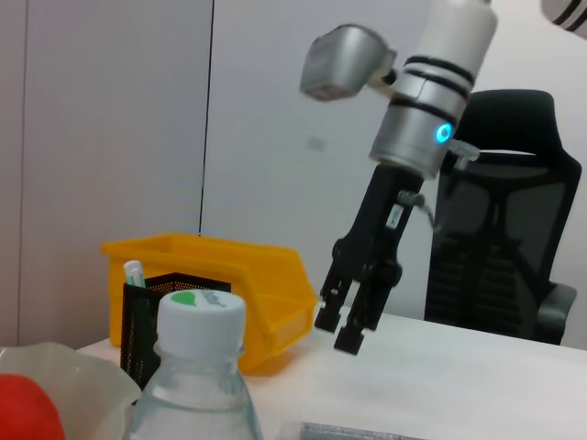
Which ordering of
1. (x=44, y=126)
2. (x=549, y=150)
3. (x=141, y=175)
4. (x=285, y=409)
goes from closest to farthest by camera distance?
1. (x=285, y=409)
2. (x=44, y=126)
3. (x=141, y=175)
4. (x=549, y=150)

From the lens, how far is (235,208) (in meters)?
0.963

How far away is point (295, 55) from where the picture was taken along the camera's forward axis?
0.908m

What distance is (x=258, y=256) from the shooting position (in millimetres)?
693

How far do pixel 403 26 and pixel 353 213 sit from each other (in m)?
0.298

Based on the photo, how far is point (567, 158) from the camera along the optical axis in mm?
1605

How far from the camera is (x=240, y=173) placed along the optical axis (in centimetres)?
95.4

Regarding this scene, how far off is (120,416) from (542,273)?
57.74 inches

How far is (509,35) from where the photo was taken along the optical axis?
173.4 cm

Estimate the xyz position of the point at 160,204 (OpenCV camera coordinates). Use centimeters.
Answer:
(-19.2, -2.6, 85.0)

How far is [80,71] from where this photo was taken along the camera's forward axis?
663 mm

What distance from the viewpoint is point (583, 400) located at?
0.588 meters

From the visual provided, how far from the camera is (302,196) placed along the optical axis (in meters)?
0.931

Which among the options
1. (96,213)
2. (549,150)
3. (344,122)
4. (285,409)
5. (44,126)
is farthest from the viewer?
(549,150)

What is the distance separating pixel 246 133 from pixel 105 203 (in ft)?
0.983

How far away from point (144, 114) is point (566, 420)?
0.631 m

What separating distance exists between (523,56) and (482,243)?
1.913 ft

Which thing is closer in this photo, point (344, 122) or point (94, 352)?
point (94, 352)

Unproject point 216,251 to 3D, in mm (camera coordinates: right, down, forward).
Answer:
(-90, 38, 713)

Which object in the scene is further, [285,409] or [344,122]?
[344,122]

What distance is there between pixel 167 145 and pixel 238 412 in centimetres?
69.1

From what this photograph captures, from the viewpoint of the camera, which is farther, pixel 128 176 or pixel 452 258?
pixel 452 258

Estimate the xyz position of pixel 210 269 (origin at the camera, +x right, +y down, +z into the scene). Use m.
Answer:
(-0.079, 0.050, 0.574)
